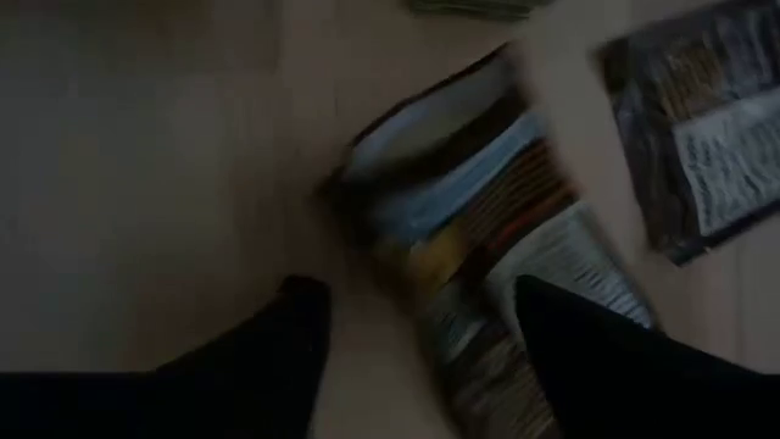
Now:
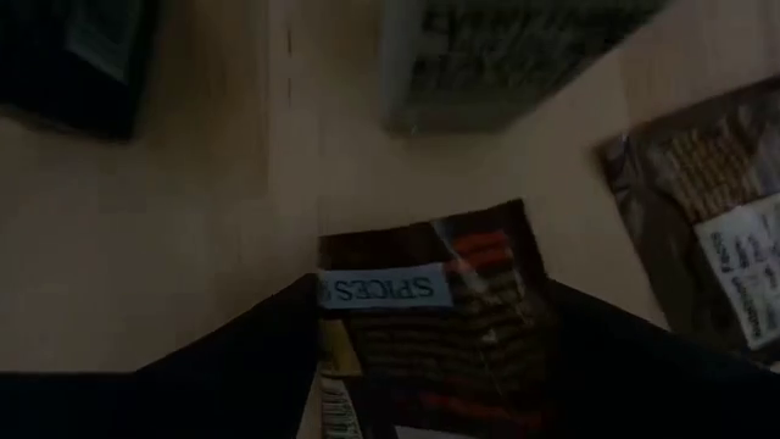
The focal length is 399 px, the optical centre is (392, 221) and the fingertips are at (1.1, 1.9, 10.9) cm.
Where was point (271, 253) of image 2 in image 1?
[289, 135]
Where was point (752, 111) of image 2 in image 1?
[730, 24]
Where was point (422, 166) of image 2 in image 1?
[440, 51]
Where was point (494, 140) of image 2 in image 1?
[511, 30]
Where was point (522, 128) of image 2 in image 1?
[538, 20]
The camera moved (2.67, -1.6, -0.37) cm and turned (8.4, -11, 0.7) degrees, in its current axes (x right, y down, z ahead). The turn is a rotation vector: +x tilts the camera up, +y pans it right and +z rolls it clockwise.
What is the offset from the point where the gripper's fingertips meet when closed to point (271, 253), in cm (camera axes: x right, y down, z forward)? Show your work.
Match in image 1: (289, 135)
Lens distortion: small
Corrected for the turn = (289, 135) rotated by (-8.4, 11, -0.7) degrees = (368, 197)
Disparity in x = 368 - 271 = 97 px
Pixels from centre = 368 - 392 = -24 px
Depth = (focal length * move right - pixels from centre * move ahead) / disparity = (399 * 2.67 - (-24) * (-0.37)) / 97 = (1065.33 - 8.88) / 97 = 1056.45 / 97 = 10.9 cm
Right of the camera = (x - centre x) * depth / focal length = (271 - 392) * 10.9 / 399 = -3.3 cm
Down from the camera = (y - centre y) * depth / focal length = (253 - 221) * 10.9 / 399 = 0.9 cm
From the fingertips = (right, down, depth) - fingertips = (-3.3, 0.9, 10.9) - (1.1, 1.9, 10.9) = (-4.4, -1.0, 0.0) cm
Between the fingers? maybe
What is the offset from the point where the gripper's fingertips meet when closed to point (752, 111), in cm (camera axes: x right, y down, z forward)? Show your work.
Match in image 1: (730, 24)
Lens distortion: small
Corrected for the turn = (730, 24) rotated by (-8.4, 11, -0.7) degrees = (855, 55)
Disparity in x = 855 - 752 = 103 px
Pixels from centre = 855 - 392 = 463 px
Depth = (focal length * move right - pixels from centre * move ahead) / disparity = (399 * 2.67 - 463 * (-0.37)) / 103 = (1065.33 - (-171.31)) / 103 = 1236.64 / 103 = 12.0 cm
Right of the camera ~ 11.0 cm
Down from the camera ~ -3.3 cm
From the fingertips = (right, down, depth) - fingertips = (11.0, -3.3, 12.0) - (1.1, 1.9, 10.9) = (9.9, -5.2, 1.1) cm
Between the fingers? no
